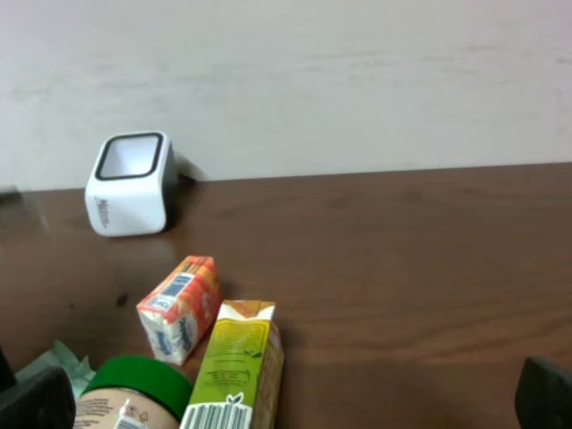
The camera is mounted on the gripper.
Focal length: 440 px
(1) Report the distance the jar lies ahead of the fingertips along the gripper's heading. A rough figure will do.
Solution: 98mm
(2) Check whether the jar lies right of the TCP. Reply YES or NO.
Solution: NO
